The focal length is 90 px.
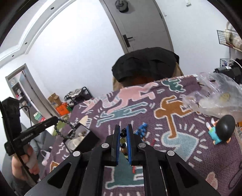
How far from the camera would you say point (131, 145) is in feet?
0.269

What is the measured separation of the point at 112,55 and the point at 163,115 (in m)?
1.533

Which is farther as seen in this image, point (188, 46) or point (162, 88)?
point (188, 46)

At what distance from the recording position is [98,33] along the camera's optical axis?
48.73 inches

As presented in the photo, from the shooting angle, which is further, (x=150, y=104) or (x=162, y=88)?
(x=162, y=88)

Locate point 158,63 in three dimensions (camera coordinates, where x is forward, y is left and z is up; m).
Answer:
(0.537, -0.231, 0.263)

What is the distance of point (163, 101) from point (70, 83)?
6.963 ft

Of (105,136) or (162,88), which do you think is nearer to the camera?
(105,136)

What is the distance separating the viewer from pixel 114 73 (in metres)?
0.653

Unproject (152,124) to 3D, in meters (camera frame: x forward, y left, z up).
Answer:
(0.293, -0.101, -0.070)

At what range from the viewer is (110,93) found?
0.526 metres

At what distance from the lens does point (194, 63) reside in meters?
0.808

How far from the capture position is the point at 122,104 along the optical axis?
0.444m

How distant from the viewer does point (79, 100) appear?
1928mm

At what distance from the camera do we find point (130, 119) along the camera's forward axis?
349 millimetres

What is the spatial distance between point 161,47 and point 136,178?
1764 millimetres

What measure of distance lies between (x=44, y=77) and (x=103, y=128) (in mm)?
2597
